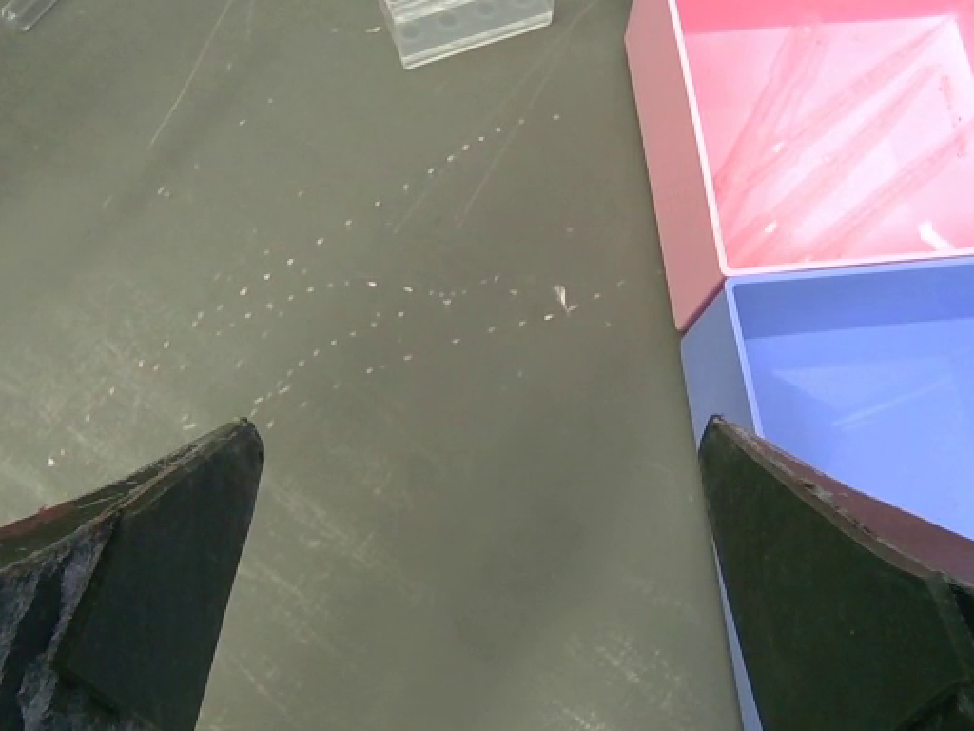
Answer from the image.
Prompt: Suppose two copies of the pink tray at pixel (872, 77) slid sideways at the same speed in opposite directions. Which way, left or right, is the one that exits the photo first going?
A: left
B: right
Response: B: right

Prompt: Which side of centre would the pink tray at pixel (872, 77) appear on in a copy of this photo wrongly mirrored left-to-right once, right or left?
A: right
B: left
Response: B: left

